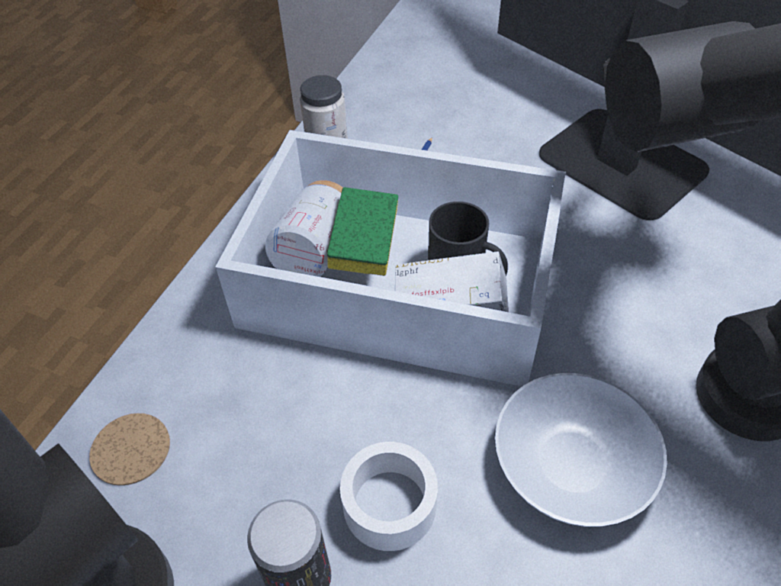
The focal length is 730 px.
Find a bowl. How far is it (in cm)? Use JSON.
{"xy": [580, 449], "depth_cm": 82.1}
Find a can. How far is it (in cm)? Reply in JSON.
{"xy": [289, 545], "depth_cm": 64.0}
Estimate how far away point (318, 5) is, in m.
2.14
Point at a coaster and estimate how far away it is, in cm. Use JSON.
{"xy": [130, 449], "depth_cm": 83.4}
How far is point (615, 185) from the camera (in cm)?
108.7
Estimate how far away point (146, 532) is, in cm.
77.6
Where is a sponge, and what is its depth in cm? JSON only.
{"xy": [363, 231], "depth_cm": 89.5}
